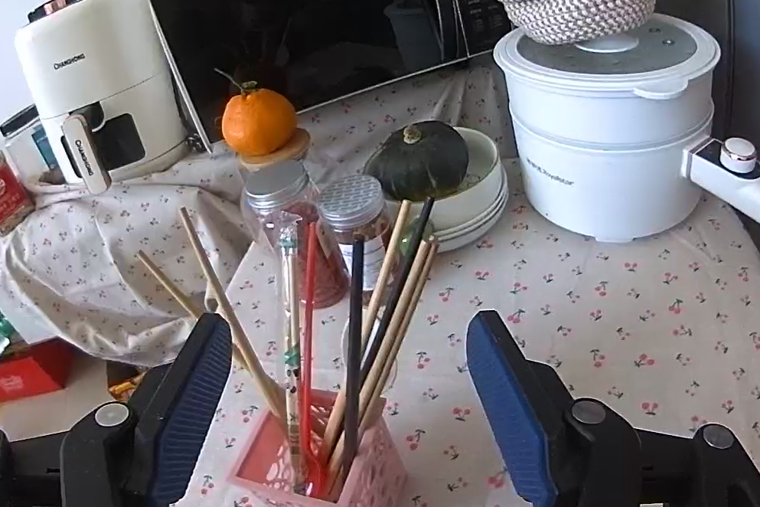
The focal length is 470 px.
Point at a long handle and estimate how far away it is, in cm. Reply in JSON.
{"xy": [750, 188], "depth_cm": 28.1}
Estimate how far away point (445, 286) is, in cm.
45.0
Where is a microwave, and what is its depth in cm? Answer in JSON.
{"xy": [324, 1], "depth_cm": 54.1}
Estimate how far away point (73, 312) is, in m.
0.67
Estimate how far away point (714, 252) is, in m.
0.36
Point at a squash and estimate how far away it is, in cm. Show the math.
Pixel: (256, 119)
Endpoints: (224, 109), (291, 135)
Size in pixels = sqrt((291 - 224)**2 + (135 - 109)**2) = 72 px
Real size ~ 7.8 cm
Distance = focal length * real size / size in pixels = 470 * 7.8 / 72 = 50.9 cm
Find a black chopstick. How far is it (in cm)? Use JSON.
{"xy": [350, 382], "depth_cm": 24.0}
